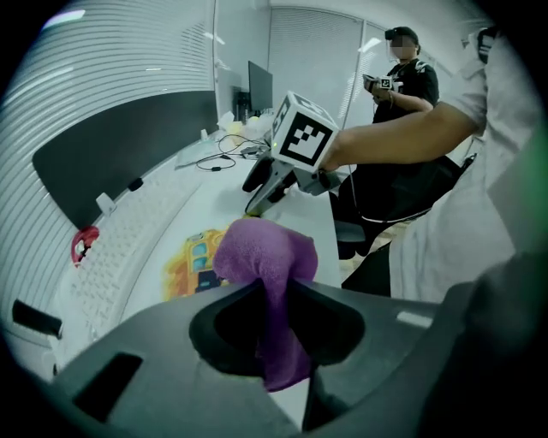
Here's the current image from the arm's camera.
Q: Find the distance between the purple cloth located at (262, 254) and the camera. Round it.
A: 11 cm.
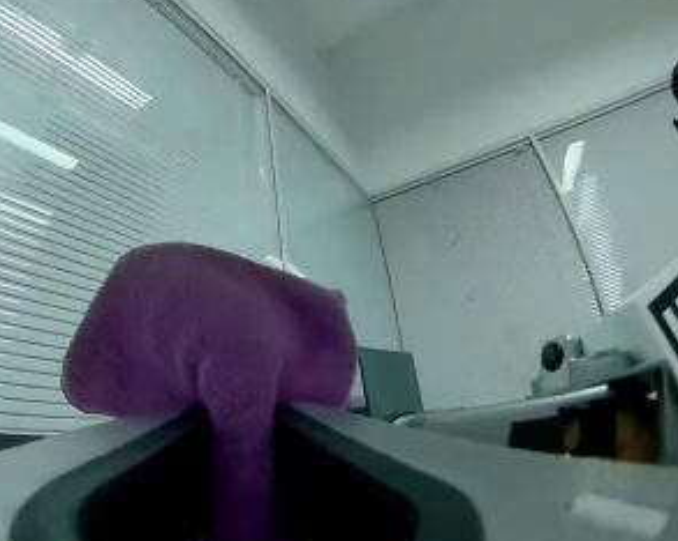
Q: Find the distance between the cloth located at (214, 354) and the camera. Round it.
A: 10 cm.
